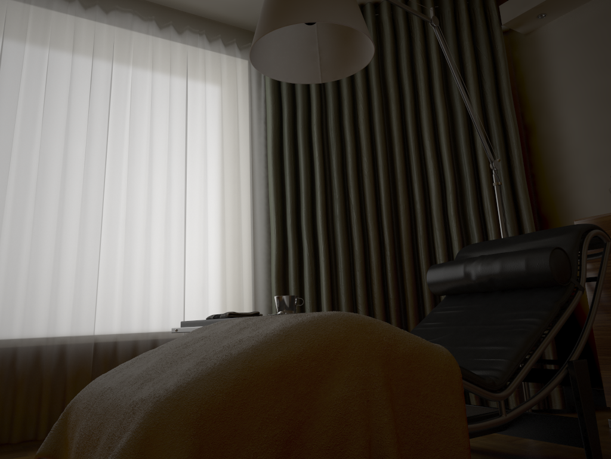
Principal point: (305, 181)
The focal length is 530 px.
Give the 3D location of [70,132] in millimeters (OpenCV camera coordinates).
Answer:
(-1228, -255, 2750)

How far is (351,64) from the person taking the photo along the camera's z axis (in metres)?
2.05

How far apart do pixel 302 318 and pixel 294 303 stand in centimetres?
96

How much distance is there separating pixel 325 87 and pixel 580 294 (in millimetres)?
2039

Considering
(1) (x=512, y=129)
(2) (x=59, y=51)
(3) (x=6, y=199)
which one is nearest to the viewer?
(3) (x=6, y=199)

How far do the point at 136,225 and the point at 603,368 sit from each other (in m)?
2.34

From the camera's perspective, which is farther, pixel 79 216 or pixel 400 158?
pixel 400 158

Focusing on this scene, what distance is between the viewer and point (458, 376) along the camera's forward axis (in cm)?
132

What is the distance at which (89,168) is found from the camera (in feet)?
9.05

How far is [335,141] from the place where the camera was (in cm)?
322

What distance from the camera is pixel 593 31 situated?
294cm

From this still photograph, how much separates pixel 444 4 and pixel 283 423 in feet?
9.66

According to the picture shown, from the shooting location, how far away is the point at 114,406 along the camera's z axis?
1.10 metres

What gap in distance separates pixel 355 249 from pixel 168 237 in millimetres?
1054

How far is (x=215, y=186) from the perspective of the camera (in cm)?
317

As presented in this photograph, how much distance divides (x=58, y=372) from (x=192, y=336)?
143cm

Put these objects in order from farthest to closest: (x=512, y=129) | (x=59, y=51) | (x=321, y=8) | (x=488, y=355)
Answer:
(x=512, y=129) → (x=59, y=51) → (x=321, y=8) → (x=488, y=355)

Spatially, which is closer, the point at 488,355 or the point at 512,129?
the point at 488,355

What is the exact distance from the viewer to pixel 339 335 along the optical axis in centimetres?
117

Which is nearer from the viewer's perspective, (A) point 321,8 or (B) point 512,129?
(A) point 321,8

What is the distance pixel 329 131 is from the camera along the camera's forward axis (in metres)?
3.27

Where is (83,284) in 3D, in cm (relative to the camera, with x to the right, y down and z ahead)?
(-110, 51, 260)

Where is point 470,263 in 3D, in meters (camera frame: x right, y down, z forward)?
(0.63, 0.31, 2.00)
